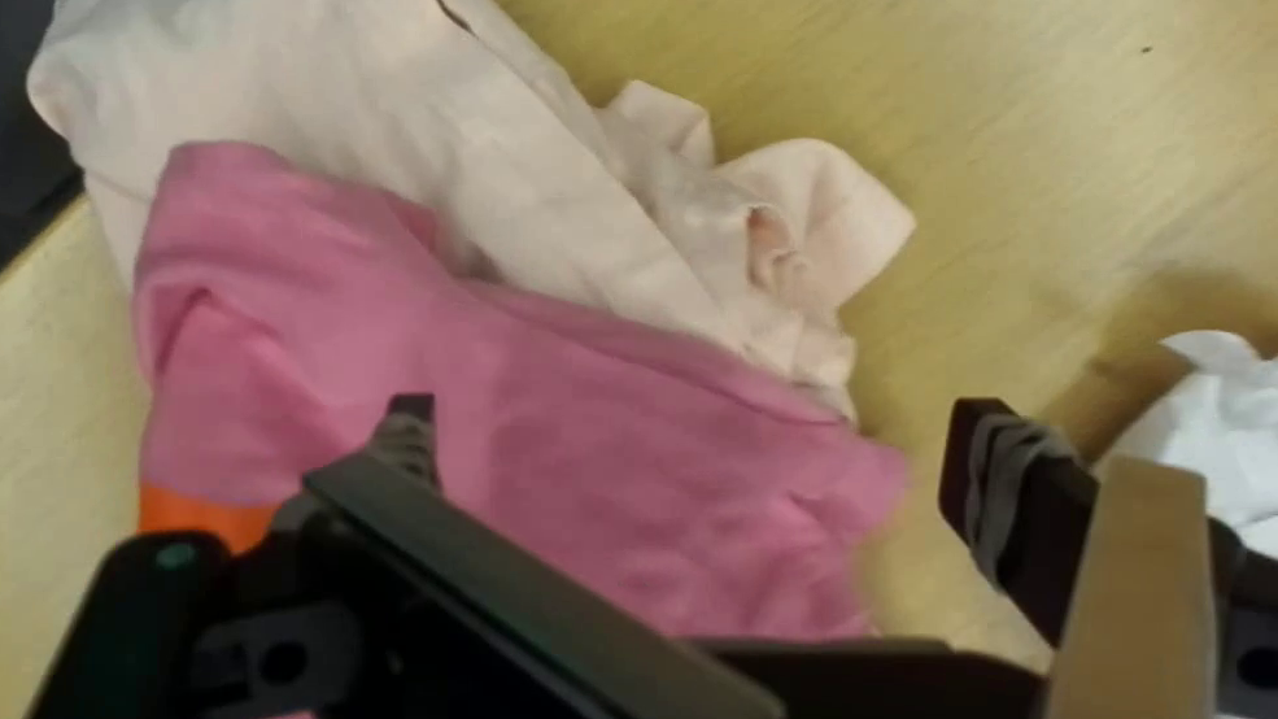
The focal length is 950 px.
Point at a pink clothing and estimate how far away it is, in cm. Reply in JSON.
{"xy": [640, 454], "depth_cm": 19.2}
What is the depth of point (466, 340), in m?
0.186
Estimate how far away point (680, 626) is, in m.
0.201
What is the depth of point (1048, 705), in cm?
7.7
